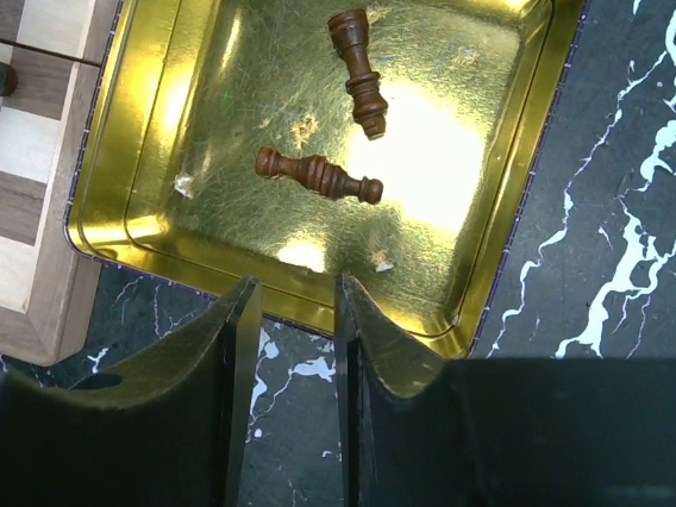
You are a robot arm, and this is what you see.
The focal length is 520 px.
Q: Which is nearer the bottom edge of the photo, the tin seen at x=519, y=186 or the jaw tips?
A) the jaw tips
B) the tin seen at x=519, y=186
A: A
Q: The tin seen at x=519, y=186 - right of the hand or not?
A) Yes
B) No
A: A
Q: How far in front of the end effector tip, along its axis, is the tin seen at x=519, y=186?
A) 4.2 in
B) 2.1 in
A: B
